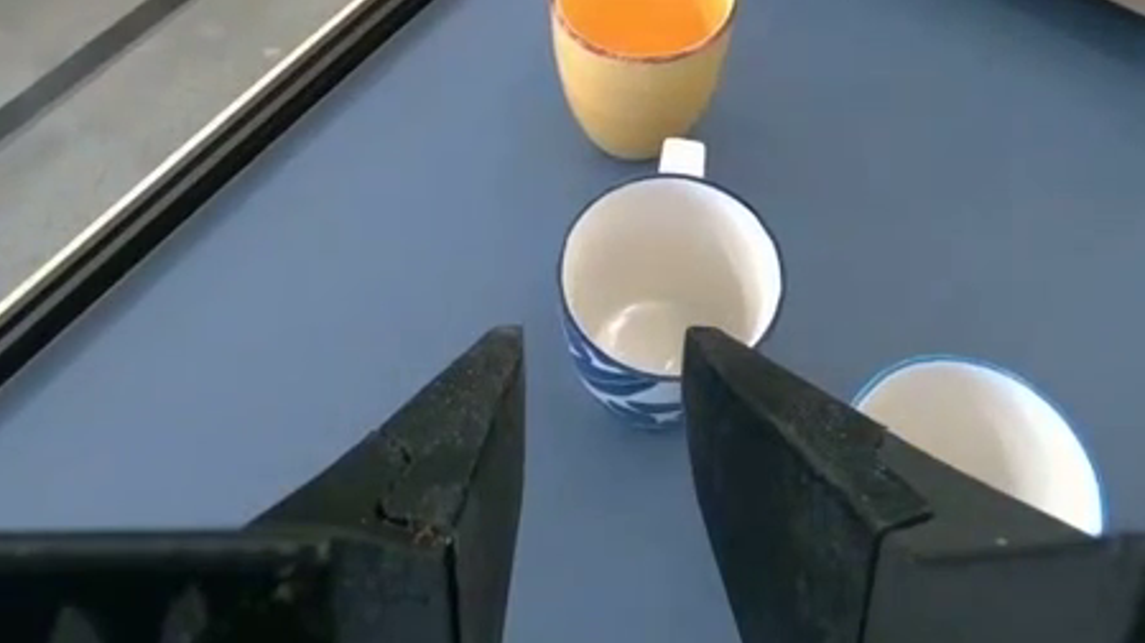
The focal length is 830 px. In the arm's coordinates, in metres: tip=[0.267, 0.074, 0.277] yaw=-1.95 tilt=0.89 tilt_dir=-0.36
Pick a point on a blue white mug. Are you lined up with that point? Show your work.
Blue white mug: at (669, 292)
Going straight down, the gripper lands at: (581, 602)
Error right in the picture ≈ 0.045 m
Error up in the picture ≈ 0.128 m
Picture right, in the arm's axes = (cos(yaw), sin(yaw)) = (cos(-1.95), sin(-1.95)) = (-0.370, -0.929)
Picture up, in the arm's axes = (-sin(yaw), cos(yaw)) = (0.929, -0.370)
Move = error right · picture right + error up · picture up = 0.045 · (-0.370, -0.929) + 0.128 · (0.929, -0.370) = (0.102, -0.089) m
New position = tip + move = (0.267, 0.074) + (0.102, -0.089) = (0.369, -0.015) m
Length of the move = √(0.102² + (-0.089)²) = 0.135 m
Lined up (within 0.02 m)? 0.135 ≥ 0.02, so no
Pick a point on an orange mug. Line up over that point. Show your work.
Orange mug: at (643, 31)
Going straight down, the gripper lands at: (581, 602)
Error right in the picture ≈ 0.040 m
Error up in the picture ≈ 0.254 m
Picture right, in the arm's axes = (cos(yaw), sin(yaw)) = (cos(-1.95), sin(-1.95)) = (-0.370, -0.929)
Picture up, in the arm's axes = (-sin(yaw), cos(yaw)) = (0.929, -0.370)
Move = error right · picture right + error up · picture up = 0.040 · (-0.370, -0.929) + 0.254 · (0.929, -0.370) = (0.221, -0.131) m
New position = tip + move = (0.267, 0.074) + (0.221, -0.131) = (0.488, -0.057) m
Length of the move = √(0.221² + (-0.131)²) = 0.257 m
Lined up before moving (within 0.02 m)? 0.257 ≥ 0.02, so no
